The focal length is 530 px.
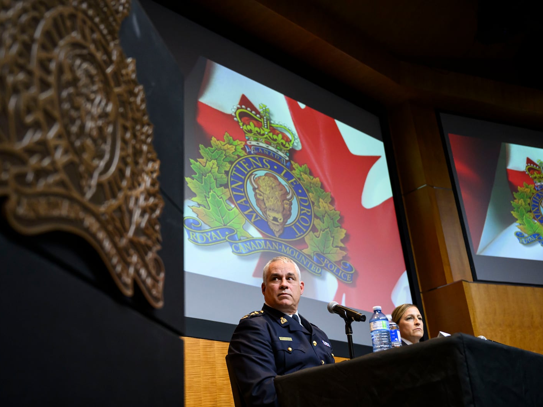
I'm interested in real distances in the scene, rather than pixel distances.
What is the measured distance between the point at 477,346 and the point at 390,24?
4.02m

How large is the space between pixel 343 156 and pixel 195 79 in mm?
1446

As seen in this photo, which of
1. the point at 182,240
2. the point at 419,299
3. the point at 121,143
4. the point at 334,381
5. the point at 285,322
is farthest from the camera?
the point at 419,299

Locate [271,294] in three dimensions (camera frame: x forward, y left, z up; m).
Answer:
(2.19, 0.00, -0.38)

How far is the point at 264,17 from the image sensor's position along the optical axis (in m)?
3.90

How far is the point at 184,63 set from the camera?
3.30 metres

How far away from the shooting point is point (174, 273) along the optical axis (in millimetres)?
912

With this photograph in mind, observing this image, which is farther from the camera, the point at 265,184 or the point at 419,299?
the point at 419,299

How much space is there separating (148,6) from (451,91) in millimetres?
2966

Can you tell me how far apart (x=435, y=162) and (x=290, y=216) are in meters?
1.85

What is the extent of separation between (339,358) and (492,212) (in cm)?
224

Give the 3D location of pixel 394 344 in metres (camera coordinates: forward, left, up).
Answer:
(2.12, -0.49, -0.56)

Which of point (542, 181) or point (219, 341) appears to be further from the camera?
point (542, 181)

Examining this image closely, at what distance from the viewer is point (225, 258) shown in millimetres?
2926

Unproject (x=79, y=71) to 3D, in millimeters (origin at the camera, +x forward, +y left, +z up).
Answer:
(643, 235, 161)

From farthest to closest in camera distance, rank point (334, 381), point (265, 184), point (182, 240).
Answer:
point (265, 184) → point (334, 381) → point (182, 240)

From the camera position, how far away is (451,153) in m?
4.84

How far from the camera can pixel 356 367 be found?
1345 millimetres

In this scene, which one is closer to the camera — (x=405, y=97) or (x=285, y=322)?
(x=285, y=322)

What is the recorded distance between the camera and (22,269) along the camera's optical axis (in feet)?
1.69

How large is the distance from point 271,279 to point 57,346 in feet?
5.63

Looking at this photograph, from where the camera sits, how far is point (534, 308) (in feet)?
13.6

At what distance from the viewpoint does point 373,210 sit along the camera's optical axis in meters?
4.25
